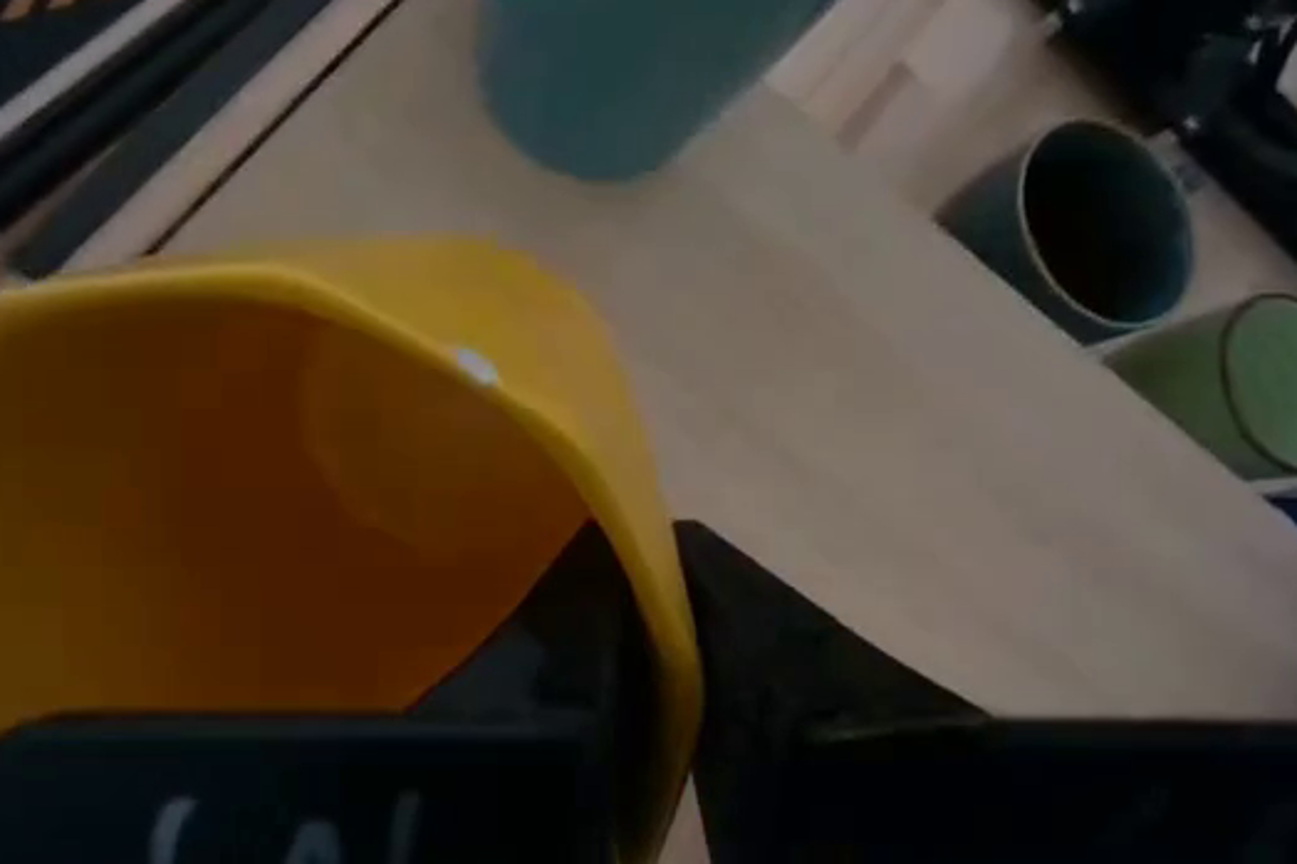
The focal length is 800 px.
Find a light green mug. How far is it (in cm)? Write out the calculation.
Position in the image: (1246, 372)
Opposite edges: (1212, 312), (1271, 477)
Size in the image = sqrt((1271 - 1212)^2 + (477 - 312)^2) = 175 px
Actual size ≈ 8.5 cm
Distance = focal length * actual size / size in the image = 800 * 8.5 / 175 = 38.9 cm
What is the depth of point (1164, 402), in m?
0.400
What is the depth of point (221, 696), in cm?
12.0
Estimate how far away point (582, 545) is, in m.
0.096
